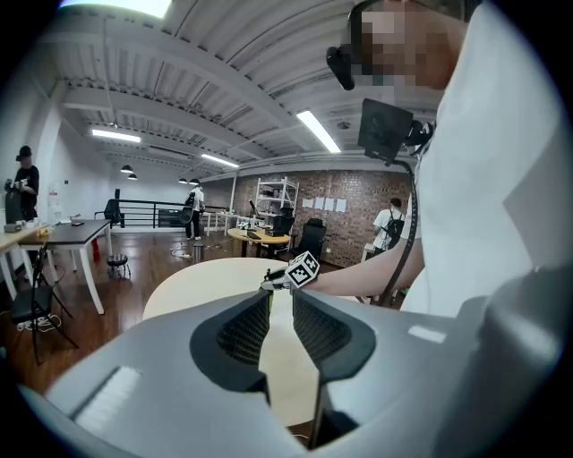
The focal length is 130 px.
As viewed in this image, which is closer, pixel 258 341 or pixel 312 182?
pixel 258 341

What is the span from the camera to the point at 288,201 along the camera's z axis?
2703 mm

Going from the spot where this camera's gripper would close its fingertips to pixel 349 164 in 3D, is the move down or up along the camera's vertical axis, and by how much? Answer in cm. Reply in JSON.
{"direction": "up", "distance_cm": 120.1}

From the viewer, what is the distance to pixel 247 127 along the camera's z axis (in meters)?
2.086

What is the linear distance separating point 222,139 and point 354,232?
2909 mm

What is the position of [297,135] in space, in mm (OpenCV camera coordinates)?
(205, -1519, 1965)

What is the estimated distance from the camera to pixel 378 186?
1.932 meters

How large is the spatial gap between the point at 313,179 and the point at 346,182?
2.053 ft

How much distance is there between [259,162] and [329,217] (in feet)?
6.842

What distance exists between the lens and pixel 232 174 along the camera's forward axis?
3.623 m

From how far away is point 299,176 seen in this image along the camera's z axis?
8.858 ft

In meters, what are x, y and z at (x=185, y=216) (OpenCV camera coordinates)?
(-2.106, -0.235, 2.499)

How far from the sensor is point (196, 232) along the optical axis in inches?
109.37

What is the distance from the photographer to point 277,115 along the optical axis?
4.748ft

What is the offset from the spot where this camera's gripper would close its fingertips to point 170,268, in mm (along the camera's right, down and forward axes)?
(-1616, 522, 1419)

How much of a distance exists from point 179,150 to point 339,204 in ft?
12.496

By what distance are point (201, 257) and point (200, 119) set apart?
2.339 metres

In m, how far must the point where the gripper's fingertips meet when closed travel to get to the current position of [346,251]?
2.414

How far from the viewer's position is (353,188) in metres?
2.156

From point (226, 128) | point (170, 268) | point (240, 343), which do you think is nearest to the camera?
point (240, 343)

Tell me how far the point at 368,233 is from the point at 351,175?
3.399ft

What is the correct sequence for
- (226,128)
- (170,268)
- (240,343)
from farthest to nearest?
1. (226,128)
2. (170,268)
3. (240,343)

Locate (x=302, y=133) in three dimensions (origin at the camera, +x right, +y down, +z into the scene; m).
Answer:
(0.282, -1.568, 1.976)

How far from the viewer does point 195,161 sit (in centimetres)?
319.1

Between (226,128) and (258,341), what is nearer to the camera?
(258,341)

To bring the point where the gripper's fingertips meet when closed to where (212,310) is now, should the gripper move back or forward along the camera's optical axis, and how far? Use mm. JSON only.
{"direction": "back", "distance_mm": 42}
